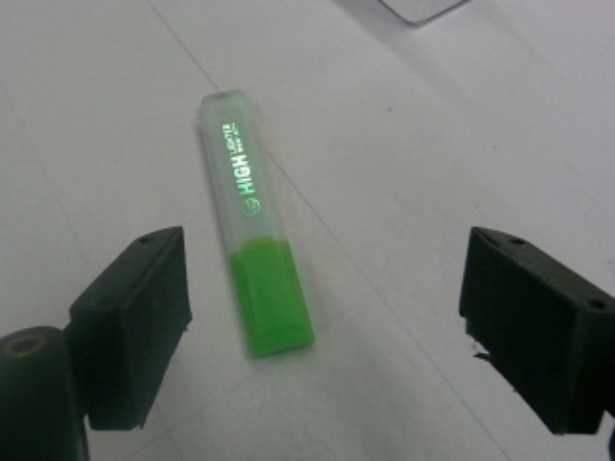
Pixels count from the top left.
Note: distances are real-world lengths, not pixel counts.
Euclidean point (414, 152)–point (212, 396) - 136 millimeters
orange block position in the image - Can't see any orange block
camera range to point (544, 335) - 75 millimeters
